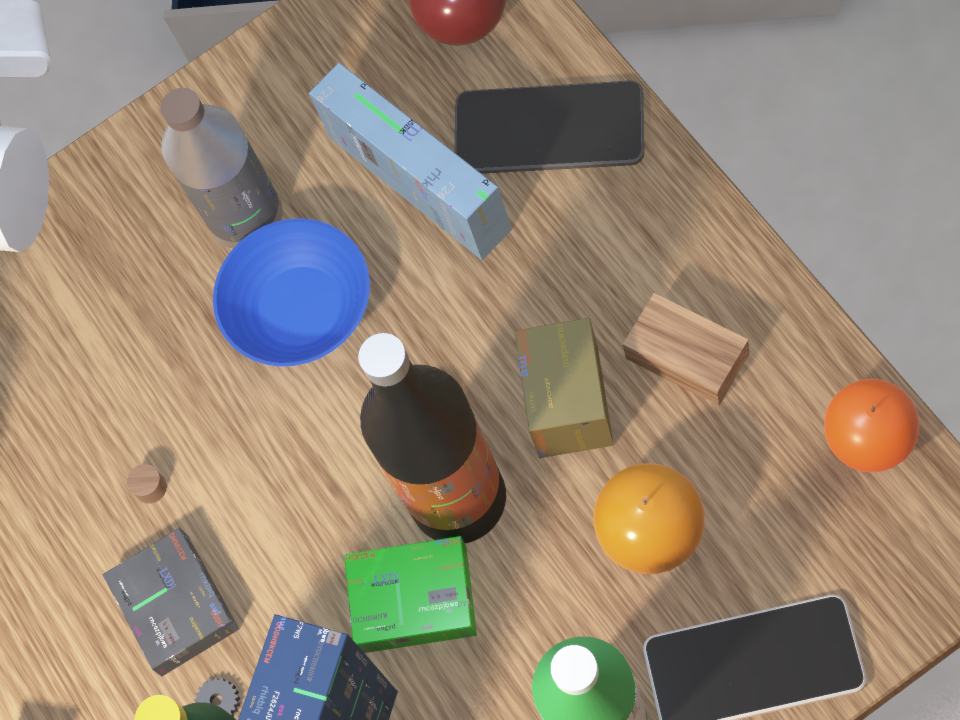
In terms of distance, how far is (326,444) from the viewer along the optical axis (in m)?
1.620

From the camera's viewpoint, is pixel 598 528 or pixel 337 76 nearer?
pixel 598 528

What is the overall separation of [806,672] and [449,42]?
0.593 metres

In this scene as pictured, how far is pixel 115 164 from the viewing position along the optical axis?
174.2 centimetres

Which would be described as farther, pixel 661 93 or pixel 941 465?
pixel 661 93

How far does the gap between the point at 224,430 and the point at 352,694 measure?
0.303 metres

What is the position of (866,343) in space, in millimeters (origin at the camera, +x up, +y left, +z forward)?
(13, -297, 1582)

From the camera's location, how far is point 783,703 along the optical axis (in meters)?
1.484

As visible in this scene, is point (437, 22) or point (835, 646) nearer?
point (835, 646)

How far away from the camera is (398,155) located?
161.3 cm

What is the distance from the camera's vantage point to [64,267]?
5.621 feet

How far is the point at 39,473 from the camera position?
164.8 centimetres

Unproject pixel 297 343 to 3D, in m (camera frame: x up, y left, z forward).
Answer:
(0.013, 0.146, 1.651)

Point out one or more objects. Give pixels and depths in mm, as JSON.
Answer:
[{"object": "block", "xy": [686, 349], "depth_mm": 1570}, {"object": "box", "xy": [411, 161], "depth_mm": 1609}]

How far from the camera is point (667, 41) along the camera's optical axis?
107.36 inches

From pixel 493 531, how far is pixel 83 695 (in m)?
0.338

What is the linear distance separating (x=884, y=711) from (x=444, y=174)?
106.3 centimetres

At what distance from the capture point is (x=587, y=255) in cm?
164.5
